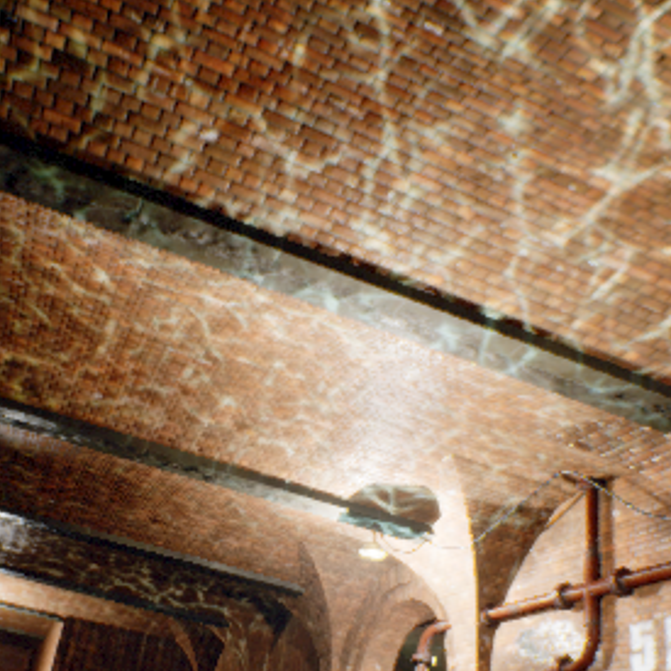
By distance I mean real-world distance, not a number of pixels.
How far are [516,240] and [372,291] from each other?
1.26 metres

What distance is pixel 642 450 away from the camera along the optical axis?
922 cm

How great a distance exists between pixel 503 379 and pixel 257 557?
848cm

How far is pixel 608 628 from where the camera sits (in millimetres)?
9947

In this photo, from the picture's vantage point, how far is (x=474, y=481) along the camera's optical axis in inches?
446

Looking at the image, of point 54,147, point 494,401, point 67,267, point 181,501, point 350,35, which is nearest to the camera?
point 350,35

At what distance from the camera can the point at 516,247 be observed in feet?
23.5

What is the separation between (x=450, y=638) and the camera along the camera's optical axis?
12.6 metres

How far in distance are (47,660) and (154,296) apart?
20.1 metres

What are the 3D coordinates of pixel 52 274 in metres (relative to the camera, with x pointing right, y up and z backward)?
(-3.08, 0.63, -8.35)

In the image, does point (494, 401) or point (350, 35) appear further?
point (494, 401)

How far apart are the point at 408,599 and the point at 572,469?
16.7ft

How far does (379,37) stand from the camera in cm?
583

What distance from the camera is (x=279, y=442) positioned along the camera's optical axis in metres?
10.9

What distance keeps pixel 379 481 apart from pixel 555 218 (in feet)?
18.5

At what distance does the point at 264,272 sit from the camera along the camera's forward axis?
724 cm

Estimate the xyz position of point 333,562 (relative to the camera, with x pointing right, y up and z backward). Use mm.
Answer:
(-75, -4590, -15228)

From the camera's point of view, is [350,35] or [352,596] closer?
[350,35]

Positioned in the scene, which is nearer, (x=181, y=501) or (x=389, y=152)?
(x=389, y=152)

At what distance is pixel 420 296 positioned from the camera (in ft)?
24.5

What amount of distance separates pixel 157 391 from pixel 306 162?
4.65 metres

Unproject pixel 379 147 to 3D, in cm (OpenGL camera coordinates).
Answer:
(28, 138, -648)

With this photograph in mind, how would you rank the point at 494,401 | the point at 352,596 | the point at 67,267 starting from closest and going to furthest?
the point at 67,267
the point at 494,401
the point at 352,596
